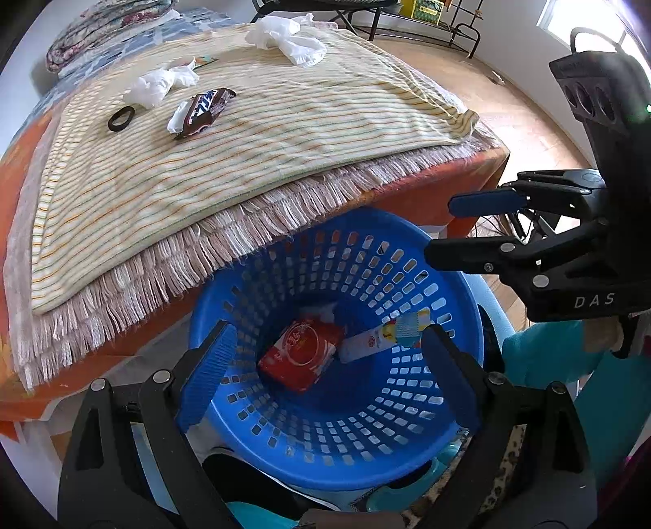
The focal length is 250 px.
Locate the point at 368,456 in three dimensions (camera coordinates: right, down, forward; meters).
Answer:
(0.037, 0.179, 0.171)

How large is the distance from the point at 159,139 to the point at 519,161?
1.284 m

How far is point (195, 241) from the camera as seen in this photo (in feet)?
0.456

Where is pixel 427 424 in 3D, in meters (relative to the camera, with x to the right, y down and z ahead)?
(0.093, 0.154, 0.180)

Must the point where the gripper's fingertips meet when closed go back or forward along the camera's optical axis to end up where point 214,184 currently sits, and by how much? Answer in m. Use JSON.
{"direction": "forward", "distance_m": 0.023}

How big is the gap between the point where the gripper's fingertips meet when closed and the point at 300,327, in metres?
0.265

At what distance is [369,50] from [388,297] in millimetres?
447

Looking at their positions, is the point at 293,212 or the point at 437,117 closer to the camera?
the point at 293,212

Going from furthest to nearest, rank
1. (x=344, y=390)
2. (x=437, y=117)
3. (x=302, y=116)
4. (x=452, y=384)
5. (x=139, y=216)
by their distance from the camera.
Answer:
(x=344, y=390)
(x=437, y=117)
(x=302, y=116)
(x=139, y=216)
(x=452, y=384)

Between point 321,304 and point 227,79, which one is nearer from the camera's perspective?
point 227,79

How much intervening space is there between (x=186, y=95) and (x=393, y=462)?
1.323 feet

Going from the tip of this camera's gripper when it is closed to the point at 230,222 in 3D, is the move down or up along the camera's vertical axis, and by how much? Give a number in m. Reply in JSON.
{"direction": "up", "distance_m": 0.057}

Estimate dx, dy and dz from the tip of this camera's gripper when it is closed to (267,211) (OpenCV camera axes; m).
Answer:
(-0.038, -0.064, 0.027)

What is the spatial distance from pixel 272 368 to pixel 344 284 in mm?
165

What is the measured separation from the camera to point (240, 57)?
0.825 ft

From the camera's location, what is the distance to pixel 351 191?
17.7cm

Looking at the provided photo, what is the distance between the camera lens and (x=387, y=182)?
189mm

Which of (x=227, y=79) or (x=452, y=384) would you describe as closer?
(x=452, y=384)

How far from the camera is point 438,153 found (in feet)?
0.727

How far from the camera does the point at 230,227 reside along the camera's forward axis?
5.80 inches

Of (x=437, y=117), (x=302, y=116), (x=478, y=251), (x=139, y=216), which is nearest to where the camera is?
(x=478, y=251)

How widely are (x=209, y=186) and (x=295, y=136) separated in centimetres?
8.1

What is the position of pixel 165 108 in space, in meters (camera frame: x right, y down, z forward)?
(-0.168, -0.155, 0.187)

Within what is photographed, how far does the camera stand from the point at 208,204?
0.474ft

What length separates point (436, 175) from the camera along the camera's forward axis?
0.705 feet

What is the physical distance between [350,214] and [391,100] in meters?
0.153

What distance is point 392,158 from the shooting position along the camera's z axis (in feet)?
0.661
